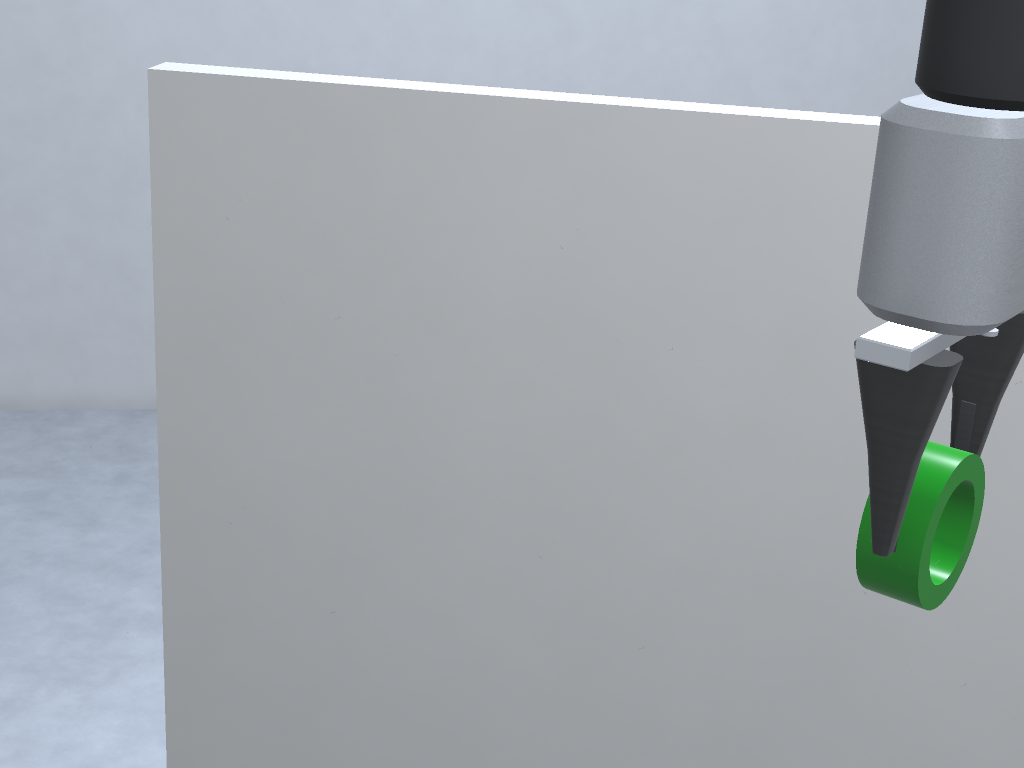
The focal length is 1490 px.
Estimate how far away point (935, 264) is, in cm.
37.8
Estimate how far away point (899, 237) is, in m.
0.38
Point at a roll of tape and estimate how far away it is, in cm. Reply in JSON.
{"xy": [919, 529], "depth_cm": 41.4}
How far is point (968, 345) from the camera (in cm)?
44.1
